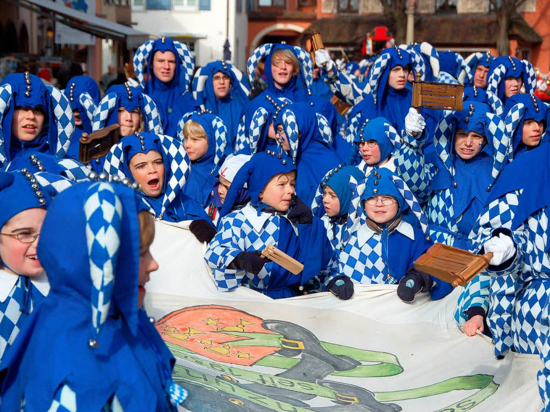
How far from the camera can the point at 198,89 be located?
7.94 m

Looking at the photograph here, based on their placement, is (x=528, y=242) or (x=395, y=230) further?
(x=395, y=230)

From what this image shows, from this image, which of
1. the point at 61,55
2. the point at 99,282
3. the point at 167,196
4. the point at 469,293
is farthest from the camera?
the point at 61,55

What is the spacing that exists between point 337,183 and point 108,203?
3283mm

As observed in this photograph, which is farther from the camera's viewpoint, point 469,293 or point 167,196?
point 167,196

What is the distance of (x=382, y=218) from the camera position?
15.0ft

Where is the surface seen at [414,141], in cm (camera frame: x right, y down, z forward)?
(101, -47, 559)

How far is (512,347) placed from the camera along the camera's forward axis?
3.60 meters

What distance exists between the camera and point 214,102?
7926 millimetres

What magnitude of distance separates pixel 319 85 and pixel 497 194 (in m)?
6.80

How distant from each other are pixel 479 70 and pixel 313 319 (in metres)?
5.70

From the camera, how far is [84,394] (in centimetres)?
209

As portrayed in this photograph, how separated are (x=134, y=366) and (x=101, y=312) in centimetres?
23

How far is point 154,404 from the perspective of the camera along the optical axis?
224cm

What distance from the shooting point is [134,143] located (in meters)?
5.01

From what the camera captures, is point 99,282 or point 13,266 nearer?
point 99,282

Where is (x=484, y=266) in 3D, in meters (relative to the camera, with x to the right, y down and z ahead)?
(0.82, 0.24, 3.04)

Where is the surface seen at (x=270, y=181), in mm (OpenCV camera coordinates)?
(-26, -140, 4465)

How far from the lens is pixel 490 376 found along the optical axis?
11.6 feet

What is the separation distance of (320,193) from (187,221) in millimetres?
1160

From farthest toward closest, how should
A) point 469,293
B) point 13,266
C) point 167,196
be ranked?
point 167,196
point 469,293
point 13,266

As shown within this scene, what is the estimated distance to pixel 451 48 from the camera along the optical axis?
3500 centimetres

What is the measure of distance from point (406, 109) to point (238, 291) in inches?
130
